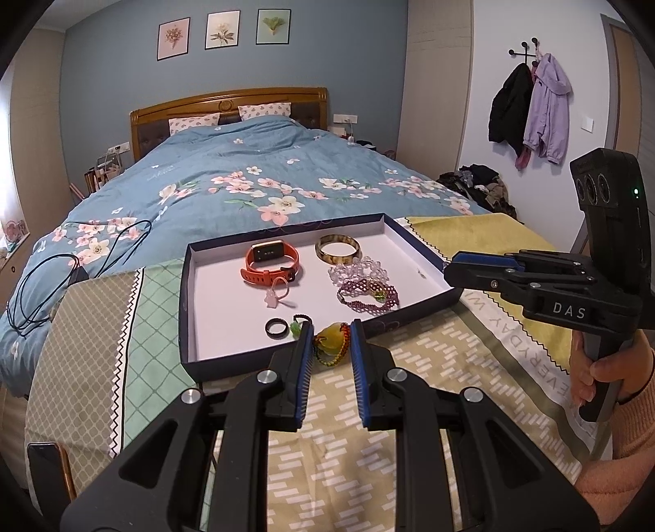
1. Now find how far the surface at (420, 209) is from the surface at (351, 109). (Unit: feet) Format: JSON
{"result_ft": 6.6}
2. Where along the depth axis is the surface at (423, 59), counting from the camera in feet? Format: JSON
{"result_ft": 5.6}
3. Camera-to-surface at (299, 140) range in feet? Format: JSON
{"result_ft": 5.3}
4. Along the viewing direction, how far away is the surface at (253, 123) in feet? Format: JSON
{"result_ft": 5.4}
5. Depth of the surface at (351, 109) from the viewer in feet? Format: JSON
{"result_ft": 7.1}
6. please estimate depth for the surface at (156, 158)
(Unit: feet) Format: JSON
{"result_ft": 3.9}
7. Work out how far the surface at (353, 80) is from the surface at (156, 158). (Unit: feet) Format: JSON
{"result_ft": 6.2}
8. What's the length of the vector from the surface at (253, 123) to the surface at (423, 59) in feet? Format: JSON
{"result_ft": 5.7}
